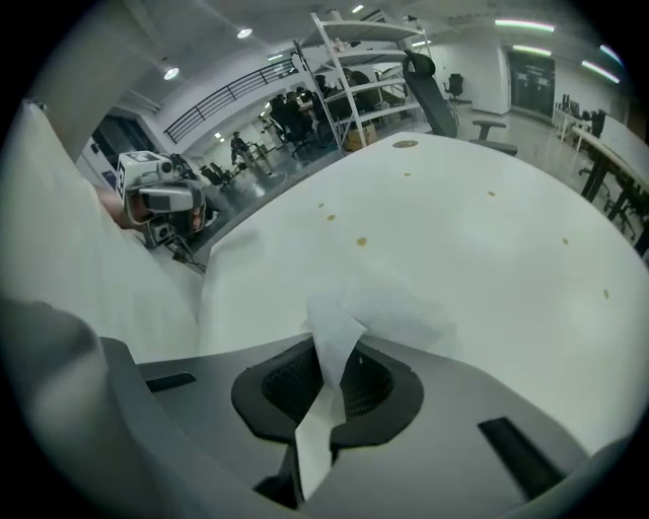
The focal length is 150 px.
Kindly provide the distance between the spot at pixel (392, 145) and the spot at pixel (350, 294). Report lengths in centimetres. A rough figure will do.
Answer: Approx. 36 centimetres.
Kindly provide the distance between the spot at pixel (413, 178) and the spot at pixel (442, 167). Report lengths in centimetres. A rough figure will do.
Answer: Approx. 6 centimetres.
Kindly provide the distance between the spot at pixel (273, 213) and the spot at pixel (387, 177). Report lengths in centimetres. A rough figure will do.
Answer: Approx. 22 centimetres.
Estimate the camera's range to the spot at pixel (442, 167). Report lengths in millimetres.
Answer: Approx. 186 millimetres.
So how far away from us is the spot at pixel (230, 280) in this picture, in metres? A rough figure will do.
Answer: Approx. 0.21 metres.
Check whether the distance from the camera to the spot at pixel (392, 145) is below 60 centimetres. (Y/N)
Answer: Y.
